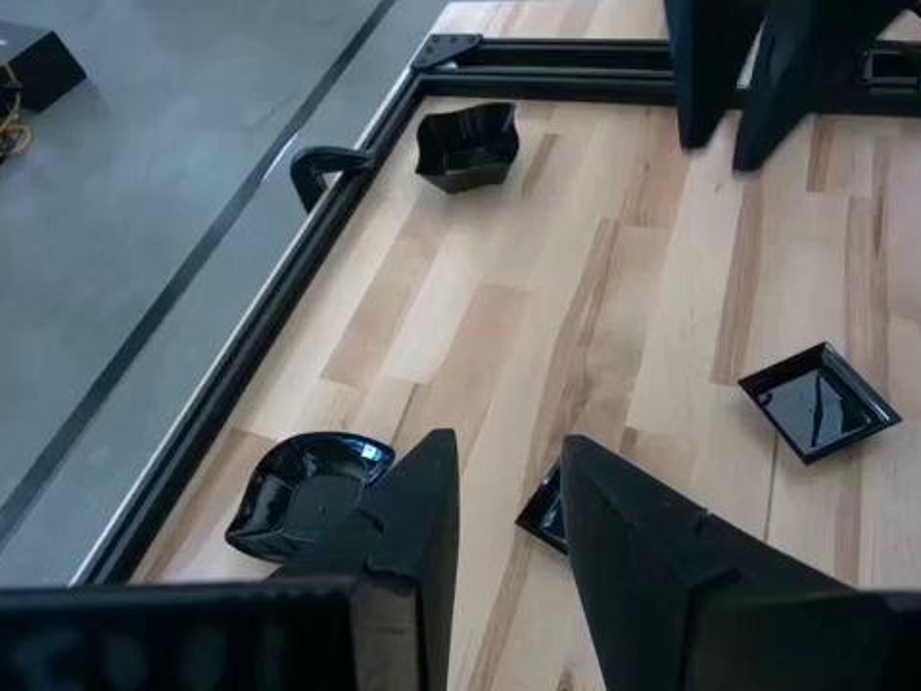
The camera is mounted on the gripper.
[request] Tell me how wide the small square dish seen at column 818, row 400 is. Give it in mm. Reply in plain English.
[reply] The width of the small square dish seen at column 818, row 400 is 59 mm.
[request] From where the camera stands, is the black frame rail seen at column 472, row 66 or the small square dish seen at column 818, row 400 closer? Reply in plain English.
[reply] Depth-wise, of the black frame rail seen at column 472, row 66 and the small square dish seen at column 818, row 400, the nearer is the small square dish.
